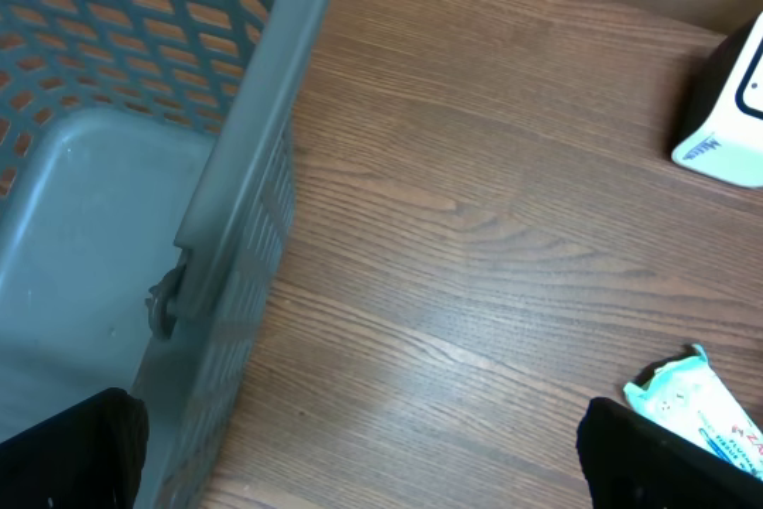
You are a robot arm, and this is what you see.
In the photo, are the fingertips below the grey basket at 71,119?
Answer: yes
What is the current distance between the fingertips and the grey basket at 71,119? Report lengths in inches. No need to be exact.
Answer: 17
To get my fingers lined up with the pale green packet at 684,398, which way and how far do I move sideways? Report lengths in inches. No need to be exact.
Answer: 10 right
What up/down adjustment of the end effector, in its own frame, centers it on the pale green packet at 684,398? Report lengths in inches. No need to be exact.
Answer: 8 down
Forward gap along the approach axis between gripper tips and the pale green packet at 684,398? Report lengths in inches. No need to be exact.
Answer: 8
